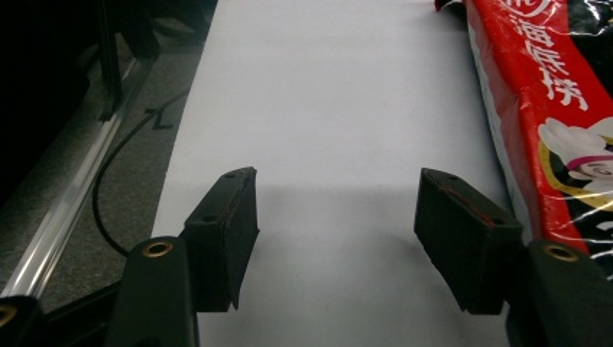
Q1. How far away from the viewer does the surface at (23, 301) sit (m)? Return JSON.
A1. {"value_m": 0.05}

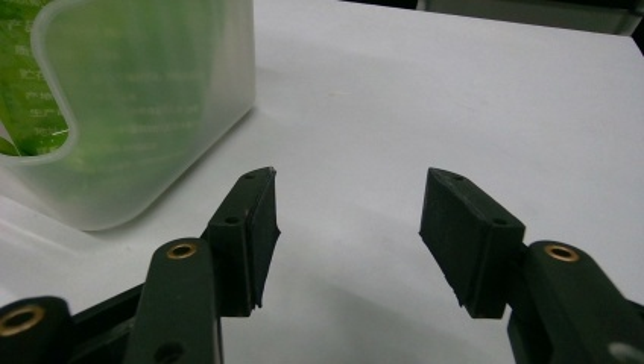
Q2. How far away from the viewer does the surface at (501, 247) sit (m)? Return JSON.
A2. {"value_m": 0.07}

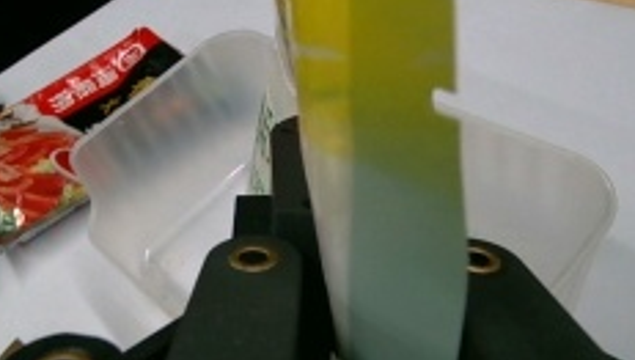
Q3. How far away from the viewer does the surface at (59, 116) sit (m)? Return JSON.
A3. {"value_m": 0.45}

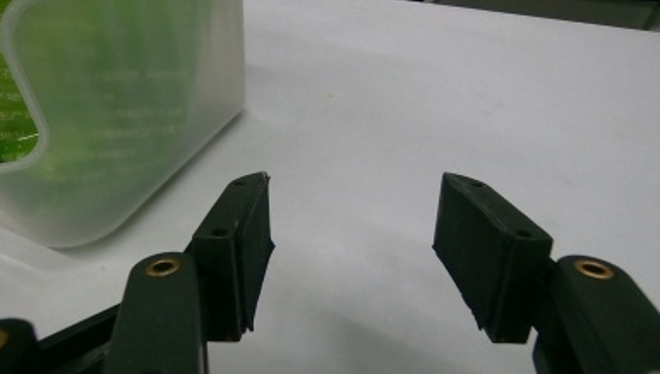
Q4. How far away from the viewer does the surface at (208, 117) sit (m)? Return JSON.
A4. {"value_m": 0.18}

